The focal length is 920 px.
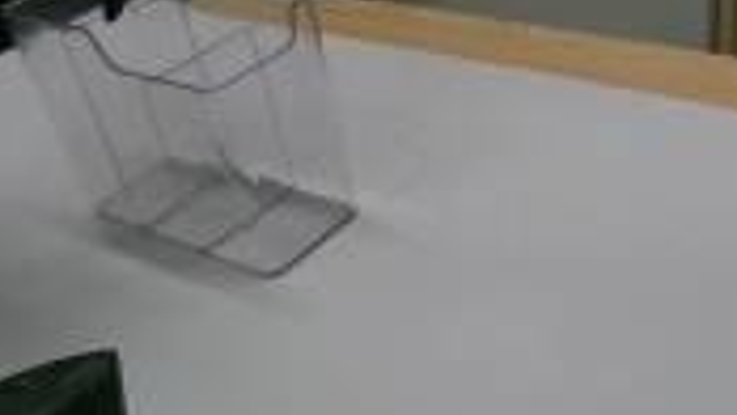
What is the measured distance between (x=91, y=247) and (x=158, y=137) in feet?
0.283

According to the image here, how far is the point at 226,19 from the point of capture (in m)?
0.403

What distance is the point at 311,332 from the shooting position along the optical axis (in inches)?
13.83

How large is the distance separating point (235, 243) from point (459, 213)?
0.096 metres

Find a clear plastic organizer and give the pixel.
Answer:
(184, 116)

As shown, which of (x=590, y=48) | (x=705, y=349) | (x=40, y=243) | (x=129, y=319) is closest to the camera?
(x=705, y=349)

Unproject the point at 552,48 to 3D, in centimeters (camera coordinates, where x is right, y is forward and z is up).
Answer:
(11.4, 57.2, 9.7)

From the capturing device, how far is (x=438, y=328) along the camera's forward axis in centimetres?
34.0

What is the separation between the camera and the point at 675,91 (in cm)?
49.9

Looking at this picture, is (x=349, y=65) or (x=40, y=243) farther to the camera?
(x=349, y=65)

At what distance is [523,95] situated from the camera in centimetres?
48.8

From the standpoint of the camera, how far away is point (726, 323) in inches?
12.26

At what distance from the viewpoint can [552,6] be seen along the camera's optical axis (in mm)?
1666

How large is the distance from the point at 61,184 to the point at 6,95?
0.461 feet

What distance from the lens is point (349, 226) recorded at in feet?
1.345

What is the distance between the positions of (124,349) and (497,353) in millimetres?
146

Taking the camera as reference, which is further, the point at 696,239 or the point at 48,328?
the point at 48,328

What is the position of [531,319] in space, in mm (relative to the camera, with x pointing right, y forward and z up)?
(60, 333, -41)
